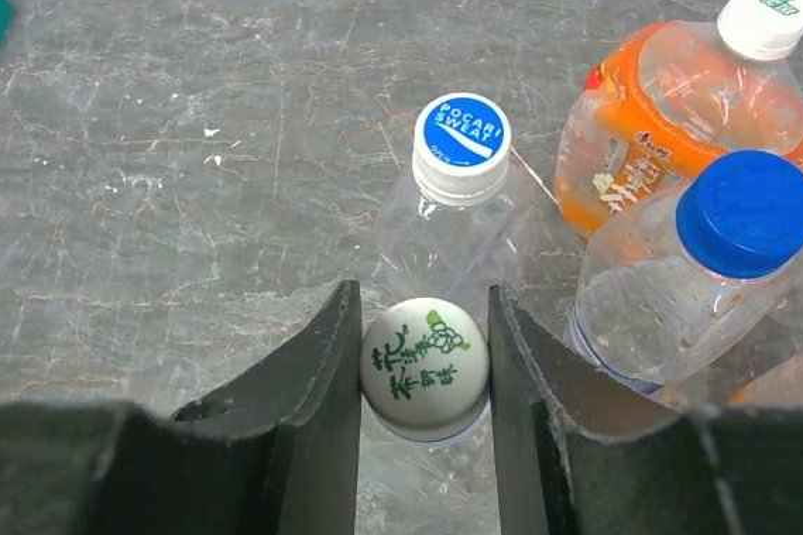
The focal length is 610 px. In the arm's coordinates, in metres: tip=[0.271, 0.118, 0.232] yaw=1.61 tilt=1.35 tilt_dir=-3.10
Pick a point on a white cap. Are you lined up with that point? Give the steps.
White cap: at (424, 352)
Going straight down, the gripper lands at: (443, 427)
Gap right in the picture: about -0.001 m
Gap up in the picture: about -0.017 m, after correcting for the viewing angle (in raw pixels, the point is above the landing spot)
Picture right, in the arm's axes = (cos(yaw), sin(yaw)) = (cos(1.61), sin(1.61)) = (-0.039, 0.999)
Picture up, in the arm's axes = (-sin(yaw), cos(yaw)) = (-0.999, -0.039)
Move = gap right * picture right + gap up * picture up = -0.001 * (-0.039, 0.999) + (-0.017) * (-0.999, -0.039) = (0.017, 0.000) m
Goal = tip + move = (0.271, 0.118) + (0.017, 0.000) = (0.288, 0.118) m
Distance to move = sqrt(0.017^2 + 0.000^2) = 0.017 m
Lined up (within 0.02 m)? 0.017 < 0.02, so yes
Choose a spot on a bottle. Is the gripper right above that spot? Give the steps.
Bottle: at (690, 98)
Going straight down, the gripper lands at: (443, 427)
Gap right in the picture: about 0.110 m
Gap up in the picture: about 0.113 m
Picture right, in the arm's axes = (cos(yaw), sin(yaw)) = (cos(1.61), sin(1.61)) = (-0.039, 0.999)
Picture up, in the arm's axes = (-sin(yaw), cos(yaw)) = (-0.999, -0.039)
Move = gap right * picture right + gap up * picture up = 0.110 * (-0.039, 0.999) + 0.113 * (-0.999, -0.039) = (-0.117, 0.105) m
Goal = tip + move = (0.271, 0.118) + (-0.117, 0.105) = (0.154, 0.223) m
Distance to move = sqrt((-0.117)^2 + 0.105^2) = 0.157 m
Lined up (within 0.02 m)? 0.157 >= 0.02, so no
